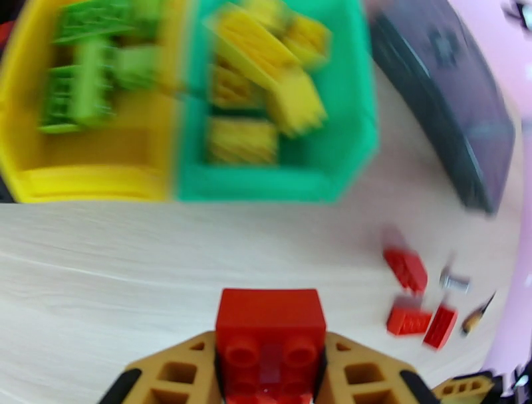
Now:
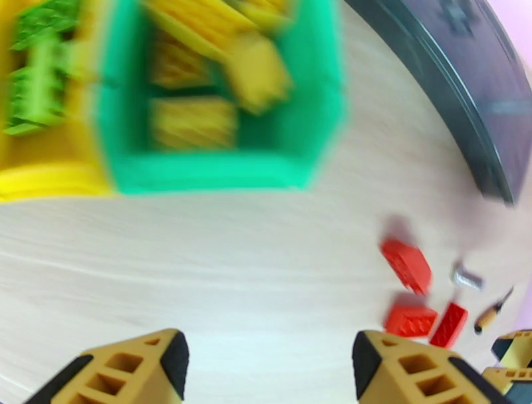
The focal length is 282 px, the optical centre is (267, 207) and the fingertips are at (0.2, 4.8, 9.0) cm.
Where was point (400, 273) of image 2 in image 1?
[399, 276]
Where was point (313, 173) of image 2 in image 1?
[341, 189]
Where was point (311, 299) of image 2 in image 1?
[326, 300]
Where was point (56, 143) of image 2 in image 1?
[102, 146]
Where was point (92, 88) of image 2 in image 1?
[178, 96]
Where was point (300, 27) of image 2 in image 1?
[335, 66]
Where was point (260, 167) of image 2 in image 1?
[305, 182]
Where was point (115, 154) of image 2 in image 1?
[187, 161]
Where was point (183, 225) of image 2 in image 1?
[222, 233]
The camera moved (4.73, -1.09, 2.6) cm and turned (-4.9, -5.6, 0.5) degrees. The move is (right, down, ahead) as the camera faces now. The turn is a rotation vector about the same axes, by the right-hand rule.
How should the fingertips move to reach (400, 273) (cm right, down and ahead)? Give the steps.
In image 1: (399, 276)
Lens distortion: too large to triangulate
Depth ≈ 23.2 cm
Right of the camera ≈ 12.2 cm
Down from the camera ≈ 6.0 cm
Offset = (right, down, depth) - fingertips = (12.2, 6.0, 23.2) - (0.2, 4.8, 9.0) = (12.0, 1.2, 14.2) cm
Would closing now pinch that exact spot? no
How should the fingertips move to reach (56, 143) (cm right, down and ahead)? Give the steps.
In image 1: (102, 146)
Lens distortion: too large to triangulate
Depth ≈ 15.8 cm
Right of the camera ≈ -15.9 cm
Down from the camera ≈ -4.8 cm
Offset = (right, down, depth) - fingertips = (-15.9, -4.8, 15.8) - (0.2, 4.8, 9.0) = (-16.1, -9.6, 6.8) cm
Would closing now pinch that exact spot? no
